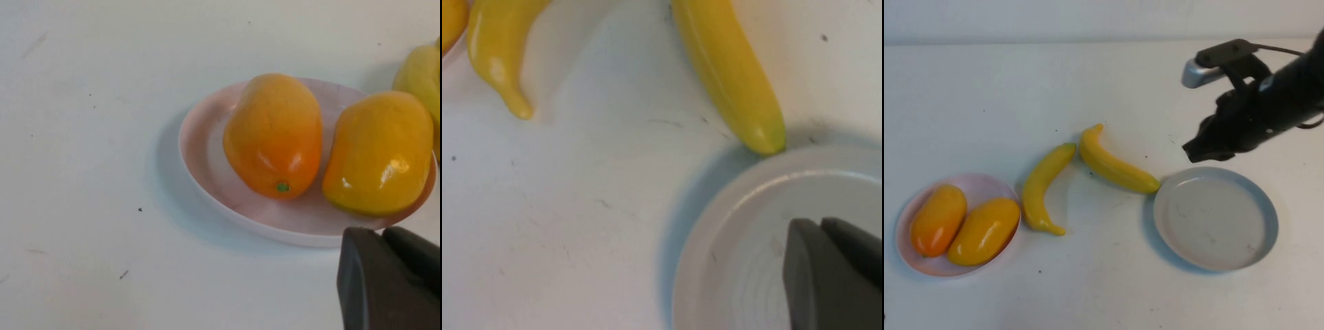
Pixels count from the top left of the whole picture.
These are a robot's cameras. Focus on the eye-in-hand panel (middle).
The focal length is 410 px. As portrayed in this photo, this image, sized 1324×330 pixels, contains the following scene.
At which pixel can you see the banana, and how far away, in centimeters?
[734,76], 25.2 centimeters

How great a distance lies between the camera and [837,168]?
0.882 ft

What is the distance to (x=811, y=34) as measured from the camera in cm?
29.2

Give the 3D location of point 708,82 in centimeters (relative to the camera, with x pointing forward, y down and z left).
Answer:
(26.4, -5.5, -3.3)

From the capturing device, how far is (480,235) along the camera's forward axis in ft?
0.96

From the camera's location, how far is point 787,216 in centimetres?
27.6

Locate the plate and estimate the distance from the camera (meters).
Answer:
[731,227], 0.280 meters

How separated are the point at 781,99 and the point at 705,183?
3.21 inches

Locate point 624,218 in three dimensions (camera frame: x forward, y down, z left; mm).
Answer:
(278, 33, 21)

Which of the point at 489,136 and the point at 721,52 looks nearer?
the point at 721,52

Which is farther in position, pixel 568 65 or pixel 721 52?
pixel 568 65

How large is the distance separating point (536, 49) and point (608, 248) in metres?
0.15

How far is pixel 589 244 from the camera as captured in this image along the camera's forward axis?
0.28m

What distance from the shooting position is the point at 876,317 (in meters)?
0.07

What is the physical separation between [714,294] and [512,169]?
0.539 ft

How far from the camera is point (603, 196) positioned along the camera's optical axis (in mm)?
282

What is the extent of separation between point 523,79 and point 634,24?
89 millimetres

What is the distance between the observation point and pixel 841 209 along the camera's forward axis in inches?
10.69
